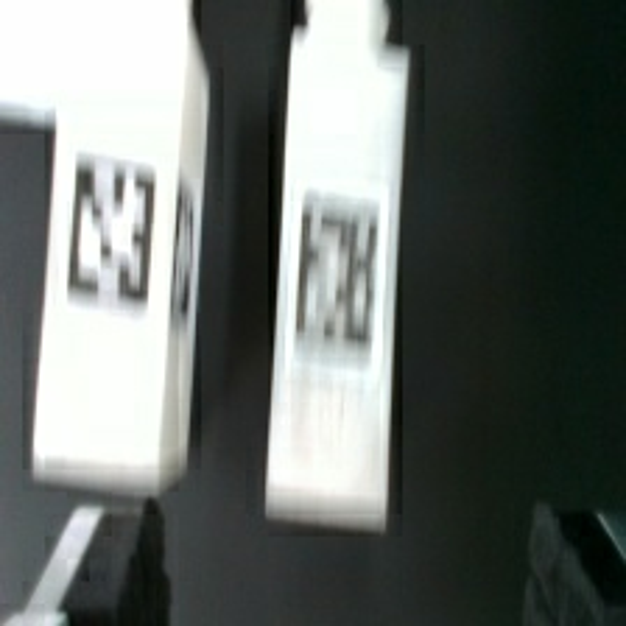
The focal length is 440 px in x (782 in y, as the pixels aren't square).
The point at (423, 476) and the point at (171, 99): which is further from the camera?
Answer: It's the point at (423, 476).
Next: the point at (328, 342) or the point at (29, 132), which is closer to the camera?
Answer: Going with the point at (328, 342).
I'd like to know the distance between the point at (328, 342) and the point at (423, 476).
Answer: Best guess: 52 mm.
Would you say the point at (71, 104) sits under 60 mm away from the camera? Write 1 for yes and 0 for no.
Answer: 0
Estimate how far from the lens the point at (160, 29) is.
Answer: Around 108 mm.
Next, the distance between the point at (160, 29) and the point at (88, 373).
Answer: About 50 mm, straight-line.
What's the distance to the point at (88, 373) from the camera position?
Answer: Depth: 104 mm.
